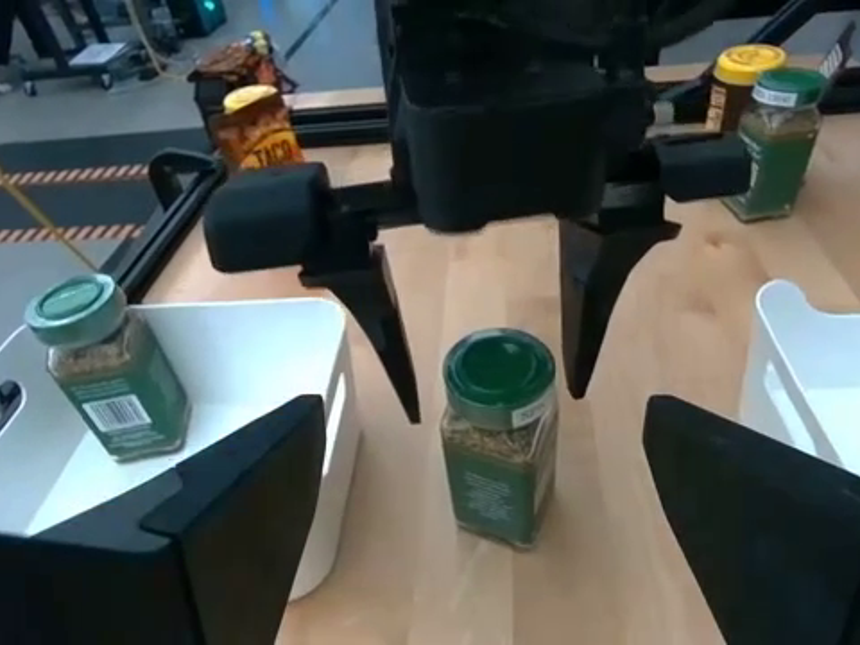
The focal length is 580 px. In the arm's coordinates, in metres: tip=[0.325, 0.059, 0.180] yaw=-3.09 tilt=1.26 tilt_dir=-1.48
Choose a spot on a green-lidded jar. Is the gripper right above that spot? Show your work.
Green-lidded jar: at (497, 436)
Where the gripper would land: below the picture
Gap right in the picture ≈ 0.004 m
Gap up in the picture ≈ 0.082 m
Picture right, in the arm's axes = (cos(yaw), sin(yaw)) = (cos(-3.09), sin(-3.09)) = (-0.999, -0.052)
Picture up, in the arm's axes = (-sin(yaw), cos(yaw)) = (0.052, -0.999)
Move = gap right × picture right + gap up × picture up = 0.004 × (-0.999, -0.052) + 0.082 × (0.052, -0.999) = (0.000, -0.082) m
Target = tip + move = (0.325, 0.059) + (0.000, -0.082) = (0.325, -0.023) m
Distance to move = √(0.000² + (-0.082)²) = 0.082 m
Lined up (within 0.02 m)? 0.082 ≥ 0.02, so no
